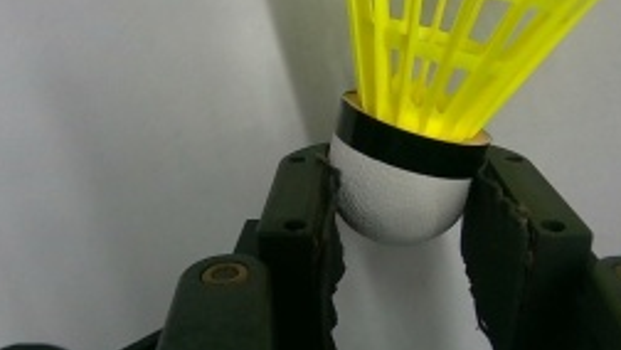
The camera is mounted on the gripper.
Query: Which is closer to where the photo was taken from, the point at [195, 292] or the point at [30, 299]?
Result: the point at [195, 292]
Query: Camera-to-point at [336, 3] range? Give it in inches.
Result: 4.9 inches
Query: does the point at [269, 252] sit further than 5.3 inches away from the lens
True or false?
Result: false
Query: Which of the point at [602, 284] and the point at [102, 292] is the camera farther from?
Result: the point at [102, 292]
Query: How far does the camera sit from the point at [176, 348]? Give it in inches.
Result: 2.2 inches
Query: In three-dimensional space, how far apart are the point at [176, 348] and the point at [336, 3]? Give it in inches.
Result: 3.7 inches
